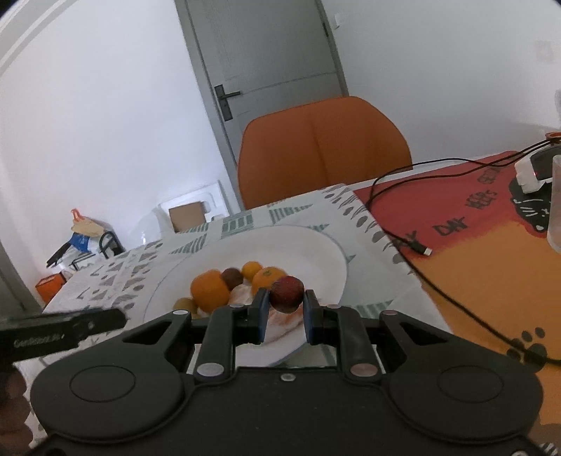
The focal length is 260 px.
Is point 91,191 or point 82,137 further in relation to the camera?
point 91,191

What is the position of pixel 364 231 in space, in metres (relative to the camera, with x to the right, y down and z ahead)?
(0.093, 0.000, 0.309)

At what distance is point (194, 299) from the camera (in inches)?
9.95

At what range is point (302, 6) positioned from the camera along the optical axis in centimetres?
122.1

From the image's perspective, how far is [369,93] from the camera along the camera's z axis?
1.255m

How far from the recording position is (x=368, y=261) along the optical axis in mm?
266

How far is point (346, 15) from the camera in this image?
1.043m

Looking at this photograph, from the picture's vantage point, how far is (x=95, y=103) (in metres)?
1.297

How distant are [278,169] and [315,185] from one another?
0.116 metres

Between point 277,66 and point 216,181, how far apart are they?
85.2 cm

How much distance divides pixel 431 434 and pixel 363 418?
14 mm

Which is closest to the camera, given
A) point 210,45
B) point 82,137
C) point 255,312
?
point 255,312

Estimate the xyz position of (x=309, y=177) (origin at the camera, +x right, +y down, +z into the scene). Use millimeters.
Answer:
(60, -153, 725)

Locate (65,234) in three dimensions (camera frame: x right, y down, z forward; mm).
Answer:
(-1911, 25, 1650)

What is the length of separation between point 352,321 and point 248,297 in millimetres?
173

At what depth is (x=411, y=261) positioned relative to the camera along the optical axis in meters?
0.264

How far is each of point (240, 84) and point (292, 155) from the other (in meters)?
1.043

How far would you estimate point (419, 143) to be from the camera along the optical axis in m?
0.991

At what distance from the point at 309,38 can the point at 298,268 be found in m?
1.656

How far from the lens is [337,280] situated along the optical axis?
219mm

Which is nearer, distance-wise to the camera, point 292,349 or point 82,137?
point 292,349

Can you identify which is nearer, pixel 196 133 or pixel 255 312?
pixel 255 312

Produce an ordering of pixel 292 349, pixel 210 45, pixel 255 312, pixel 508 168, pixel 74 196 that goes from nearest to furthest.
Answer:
pixel 255 312
pixel 292 349
pixel 508 168
pixel 210 45
pixel 74 196
